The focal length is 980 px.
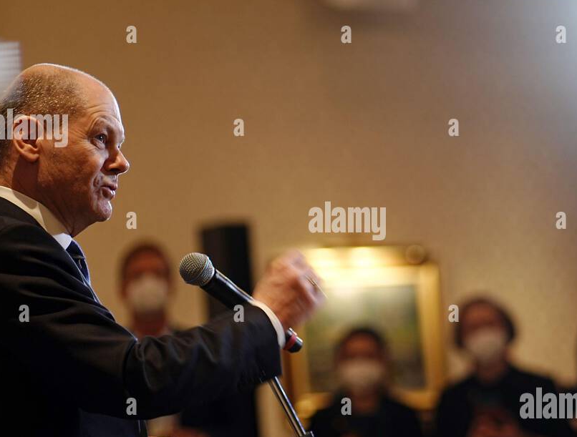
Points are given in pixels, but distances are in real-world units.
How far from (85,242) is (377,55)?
4.76ft

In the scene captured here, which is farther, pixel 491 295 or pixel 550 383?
pixel 491 295

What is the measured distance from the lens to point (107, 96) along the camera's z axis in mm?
1544

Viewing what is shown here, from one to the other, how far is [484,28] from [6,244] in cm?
327

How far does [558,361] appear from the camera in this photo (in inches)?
161

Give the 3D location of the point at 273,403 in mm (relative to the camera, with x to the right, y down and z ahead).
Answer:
(-60, 725, 3812)

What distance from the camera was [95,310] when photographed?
1362mm

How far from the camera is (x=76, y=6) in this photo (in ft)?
12.1

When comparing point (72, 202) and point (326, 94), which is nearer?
point (72, 202)

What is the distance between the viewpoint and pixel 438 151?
13.6 ft

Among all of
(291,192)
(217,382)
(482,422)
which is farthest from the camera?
(291,192)

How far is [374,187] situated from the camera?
4044 millimetres

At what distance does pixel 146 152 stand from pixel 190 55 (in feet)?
1.38

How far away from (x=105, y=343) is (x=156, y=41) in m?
2.64

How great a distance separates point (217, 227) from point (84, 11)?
0.96 metres

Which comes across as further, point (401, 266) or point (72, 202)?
point (401, 266)

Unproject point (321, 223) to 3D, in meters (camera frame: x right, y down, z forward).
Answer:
(0.13, 0.02, 3.94)

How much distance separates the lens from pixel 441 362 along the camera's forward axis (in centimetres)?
393

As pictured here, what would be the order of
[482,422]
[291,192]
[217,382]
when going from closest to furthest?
[217,382] < [482,422] < [291,192]

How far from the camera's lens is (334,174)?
13.2 ft

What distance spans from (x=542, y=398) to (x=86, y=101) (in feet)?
7.95

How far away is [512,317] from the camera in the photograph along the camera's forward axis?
4.16m

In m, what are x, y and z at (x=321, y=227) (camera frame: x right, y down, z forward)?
(0.13, 0.04, 3.94)
